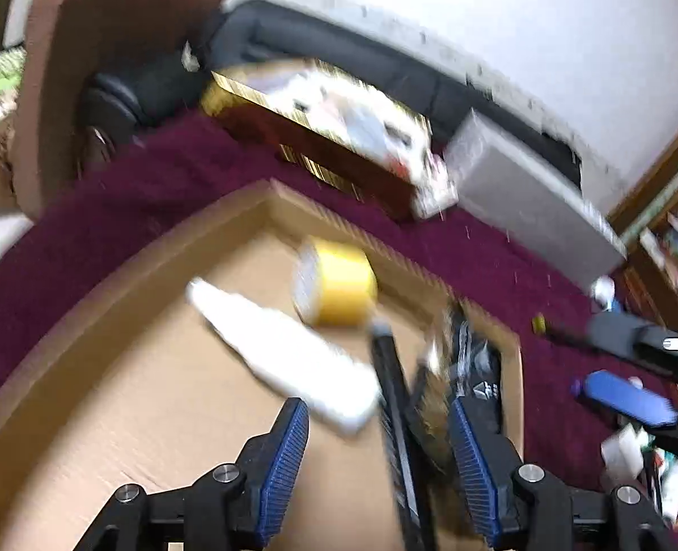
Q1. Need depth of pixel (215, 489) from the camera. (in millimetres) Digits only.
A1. 65

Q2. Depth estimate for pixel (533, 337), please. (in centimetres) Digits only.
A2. 29.5

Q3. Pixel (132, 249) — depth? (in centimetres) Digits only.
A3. 17.8

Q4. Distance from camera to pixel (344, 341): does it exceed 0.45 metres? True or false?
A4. false

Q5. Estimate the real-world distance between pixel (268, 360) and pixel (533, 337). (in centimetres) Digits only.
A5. 26.3

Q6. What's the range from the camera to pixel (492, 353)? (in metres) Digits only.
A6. 0.177

